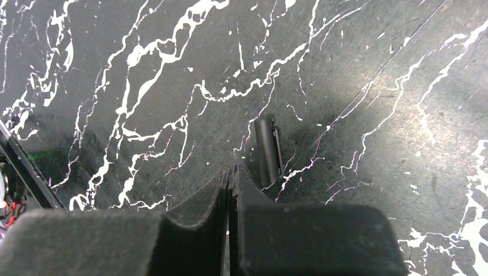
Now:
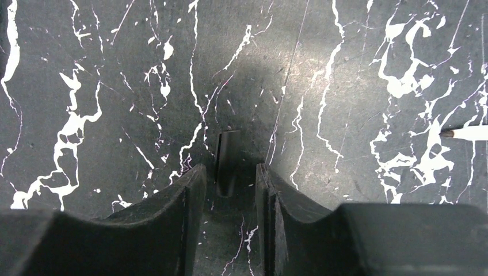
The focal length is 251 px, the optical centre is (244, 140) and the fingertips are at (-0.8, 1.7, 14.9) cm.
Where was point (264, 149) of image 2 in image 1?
[350, 95]
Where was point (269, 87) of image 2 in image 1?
[391, 32]
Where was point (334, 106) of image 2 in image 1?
[457, 80]
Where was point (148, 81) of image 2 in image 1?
out of view
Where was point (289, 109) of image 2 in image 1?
[401, 64]
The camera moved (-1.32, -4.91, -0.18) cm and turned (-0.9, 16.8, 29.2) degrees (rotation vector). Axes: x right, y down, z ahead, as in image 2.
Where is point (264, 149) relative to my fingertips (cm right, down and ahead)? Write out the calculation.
Same point in image 1: (350, 95)
Lens distortion: small
Without the rotation = (350, 95) rotated by (0.9, -16.8, -29.2) degrees = (240, 68)
Parallax in y = 68 - 149 = -81 px
Pixels from centre = 68 - 140 = -72 px
Depth = (focal length * move down - pixels from centre * move ahead) / parallax = (251 * (-4.91) - (-72) * (-0.18)) / (-81) = (-1232.41 - 12.96) / (-81) = -1245.37 / (-81) = 15.4 cm
Right of the camera = (x - centre x) * depth / focal length = (264 - 244) * 15.4 / 251 = 1.2 cm
Down from the camera = (y - centre y) * depth / focal length = (149 - 140) * 15.4 / 251 = 0.6 cm
Offset = (right, down, depth) - fingertips = (1.2, 0.6, 15.4) - (-0.8, 1.7, 14.9) = (2.0, -1.1, 0.5) cm
Would the fingertips close on that exact spot? maybe
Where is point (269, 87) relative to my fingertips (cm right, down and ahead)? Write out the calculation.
Same point in image 1: (391, 32)
Lens distortion: small
Without the rotation = (391, 32) rotated by (0.9, -16.8, -29.2) degrees = (244, 0)
Parallax in y = 0 - 87 = -87 px
Pixels from centre = 0 - 140 = -140 px
Depth = (focal length * move down - pixels from centre * move ahead) / parallax = (251 * (-4.91) - (-140) * (-0.18)) / (-87) = (-1232.41 - 25.2) / (-87) = -1257.61 / (-87) = 14.5 cm
Right of the camera = (x - centre x) * depth / focal length = (269 - 244) * 14.5 / 251 = 1.4 cm
Down from the camera = (y - centre y) * depth / focal length = (87 - 140) * 14.5 / 251 = -3.1 cm
Offset = (right, down, depth) - fingertips = (1.4, -3.1, 14.5) - (-0.8, 1.7, 14.9) = (2.2, -4.8, -0.4) cm
Would the fingertips close on that exact spot? no
